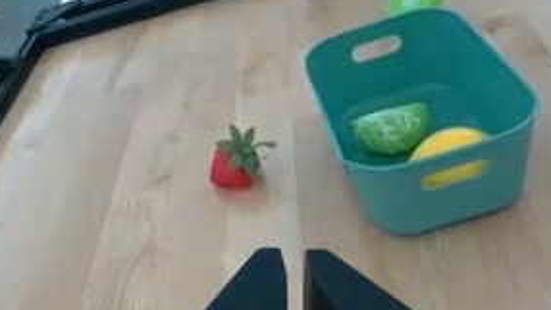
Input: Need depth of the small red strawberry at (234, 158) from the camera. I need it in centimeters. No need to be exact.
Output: 41 centimetres
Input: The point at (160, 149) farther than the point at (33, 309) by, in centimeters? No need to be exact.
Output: 11 centimetres
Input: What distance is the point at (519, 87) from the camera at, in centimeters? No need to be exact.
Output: 34 centimetres
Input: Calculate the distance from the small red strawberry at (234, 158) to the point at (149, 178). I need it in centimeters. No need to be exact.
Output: 9 centimetres
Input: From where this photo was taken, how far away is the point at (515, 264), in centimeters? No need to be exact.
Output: 31 centimetres
